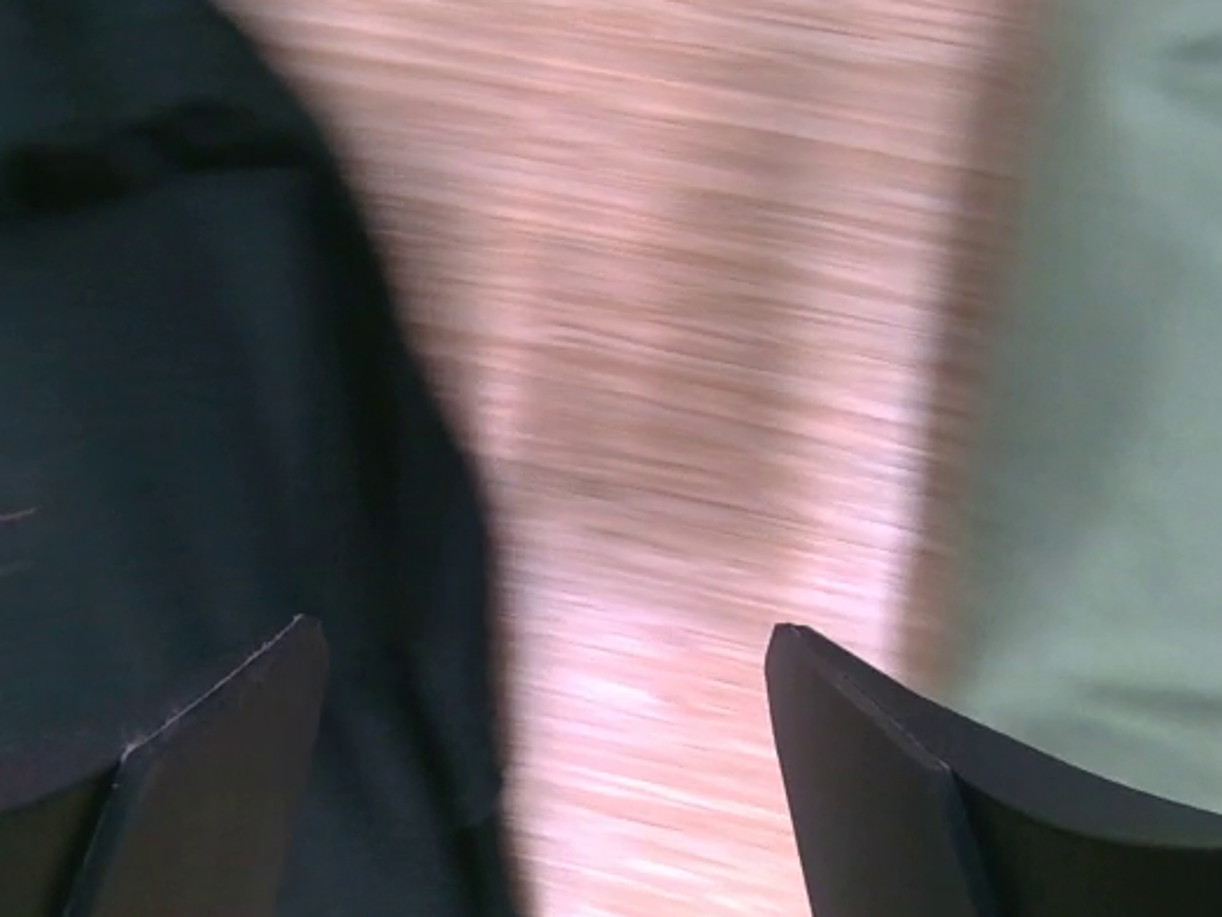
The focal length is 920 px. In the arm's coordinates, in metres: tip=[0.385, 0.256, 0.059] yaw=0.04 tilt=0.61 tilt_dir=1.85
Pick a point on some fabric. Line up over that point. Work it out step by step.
Fabric: pixel (1129, 645)
Spot straight below the gripper: (575, 557)
Gap right in the picture ≈ 0.110 m
Gap up in the picture ≈ -0.011 m
Picture right, in the arm's axes = (cos(yaw), sin(yaw)) = (cos(0.04), sin(0.04)) = (0.999, 0.040)
Picture up, in the arm's axes = (-sin(yaw), cos(yaw)) = (-0.040, 0.999)
Move = gap right × picture right + gap up × picture up = 0.110 × (0.999, 0.040) + (-0.011) × (-0.040, 0.999) = (0.110, -0.007) m
New position = tip + move = (0.385, 0.256) + (0.110, -0.007) = (0.495, 0.249) m
Length of the move = √(0.110² + (-0.007)²) = 0.110 m
Lined up before moving (within 0.02 m)? 0.110 ≥ 0.02, so no
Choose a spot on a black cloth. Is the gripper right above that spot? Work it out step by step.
Black cloth: pixel (124, 423)
Spot straight below the gripper: (575, 557)
Gap right in the picture ≈ -0.089 m
Gap up in the picture ≈ 0.028 m
Picture right, in the arm's axes = (cos(yaw), sin(yaw)) = (cos(0.04), sin(0.04)) = (0.999, 0.040)
Picture up, in the arm's axes = (-sin(yaw), cos(yaw)) = (-0.040, 0.999)
Move = gap right × picture right + gap up × picture up = -0.089 × (0.999, 0.040) + 0.028 × (-0.040, 0.999) = (-0.090, 0.024) m
New position = tip + move = (0.385, 0.256) + (-0.090, 0.024) = (0.295, 0.280) m
Length of the move = √((-0.090)² + 0.024²) = 0.093 m
Lined up (within 0.02 m)? 0.093 ≥ 0.02, so no
